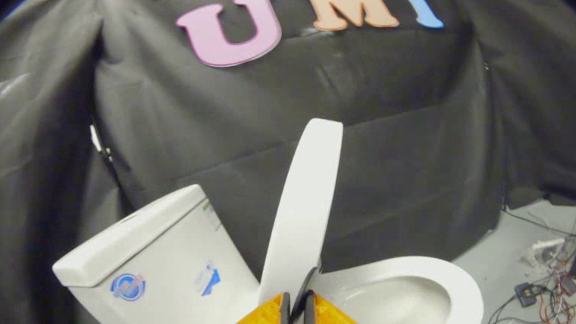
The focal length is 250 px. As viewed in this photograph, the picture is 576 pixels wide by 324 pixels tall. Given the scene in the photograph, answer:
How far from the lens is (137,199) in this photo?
0.662 metres

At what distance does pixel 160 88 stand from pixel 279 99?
364mm

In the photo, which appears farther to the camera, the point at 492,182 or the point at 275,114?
the point at 492,182

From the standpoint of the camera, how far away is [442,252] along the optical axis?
84.3 centimetres

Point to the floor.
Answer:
(510, 251)

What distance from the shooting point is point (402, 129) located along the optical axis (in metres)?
0.766

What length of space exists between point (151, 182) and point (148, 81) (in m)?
0.359

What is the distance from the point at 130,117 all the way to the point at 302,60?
550 mm

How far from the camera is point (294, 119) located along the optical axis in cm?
72.1

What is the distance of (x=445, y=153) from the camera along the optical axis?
79.9 cm

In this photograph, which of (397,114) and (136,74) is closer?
(136,74)

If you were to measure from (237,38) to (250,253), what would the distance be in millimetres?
780

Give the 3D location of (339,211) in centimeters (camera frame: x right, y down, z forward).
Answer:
(16.4, 17.9, 76.5)

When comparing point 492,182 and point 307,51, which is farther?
point 492,182

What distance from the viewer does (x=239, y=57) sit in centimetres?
67.3

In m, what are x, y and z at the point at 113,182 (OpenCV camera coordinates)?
(-0.530, 0.046, 0.616)

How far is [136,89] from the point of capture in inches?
25.05

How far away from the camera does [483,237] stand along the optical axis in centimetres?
87.7
